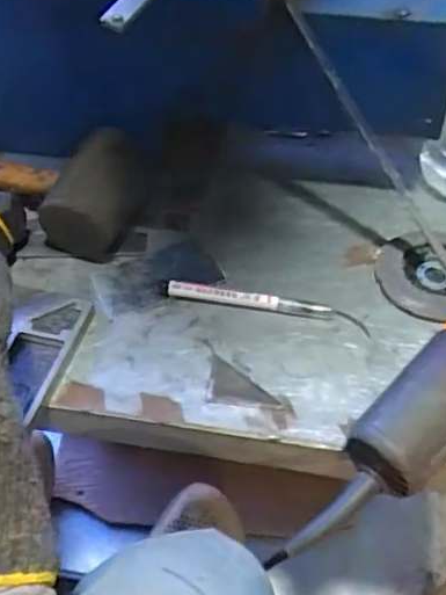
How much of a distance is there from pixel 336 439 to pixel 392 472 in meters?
0.064

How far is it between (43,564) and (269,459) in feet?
0.648

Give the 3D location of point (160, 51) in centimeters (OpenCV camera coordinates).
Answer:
(-5.2, -20.4, 54.4)

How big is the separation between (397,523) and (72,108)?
59.6 centimetres

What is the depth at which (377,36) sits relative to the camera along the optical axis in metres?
0.468

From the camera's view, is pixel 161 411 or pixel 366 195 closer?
pixel 161 411

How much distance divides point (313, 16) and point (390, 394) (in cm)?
26.9

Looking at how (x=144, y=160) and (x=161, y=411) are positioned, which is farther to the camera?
(x=144, y=160)

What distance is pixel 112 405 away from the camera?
453 mm

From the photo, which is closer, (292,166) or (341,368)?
(341,368)

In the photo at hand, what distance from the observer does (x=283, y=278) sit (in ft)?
1.709

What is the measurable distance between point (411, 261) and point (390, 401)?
16.9cm

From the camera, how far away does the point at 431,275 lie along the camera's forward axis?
52.0 cm

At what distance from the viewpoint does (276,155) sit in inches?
23.87

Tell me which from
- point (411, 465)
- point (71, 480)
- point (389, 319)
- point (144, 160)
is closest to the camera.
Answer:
point (411, 465)

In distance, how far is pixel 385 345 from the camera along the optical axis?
0.480 m

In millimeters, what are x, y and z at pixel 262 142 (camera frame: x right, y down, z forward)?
(37, -146, 613)

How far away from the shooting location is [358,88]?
1.618ft

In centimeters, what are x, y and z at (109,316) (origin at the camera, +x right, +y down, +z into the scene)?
(-8.7, 1.4, 50.5)

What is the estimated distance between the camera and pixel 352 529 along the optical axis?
771mm

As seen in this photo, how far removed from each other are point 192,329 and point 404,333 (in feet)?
0.521

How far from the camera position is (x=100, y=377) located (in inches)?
18.42

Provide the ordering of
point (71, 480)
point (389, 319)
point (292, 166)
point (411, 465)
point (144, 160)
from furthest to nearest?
point (71, 480) → point (292, 166) → point (144, 160) → point (389, 319) → point (411, 465)
